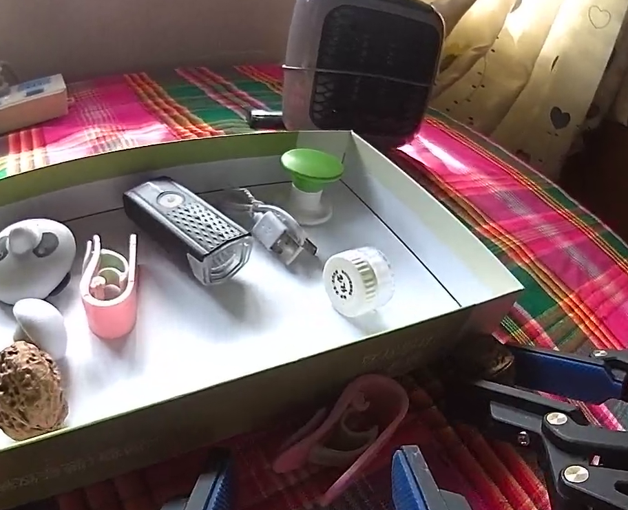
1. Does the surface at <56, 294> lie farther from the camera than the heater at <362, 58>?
no
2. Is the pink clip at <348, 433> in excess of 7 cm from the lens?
yes
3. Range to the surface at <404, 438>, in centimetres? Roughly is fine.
approximately 14 cm
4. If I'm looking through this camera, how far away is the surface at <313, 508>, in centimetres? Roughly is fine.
approximately 11 cm
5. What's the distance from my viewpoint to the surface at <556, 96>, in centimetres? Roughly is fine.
approximately 75 cm
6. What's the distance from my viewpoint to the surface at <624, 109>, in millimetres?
approximately 733 mm
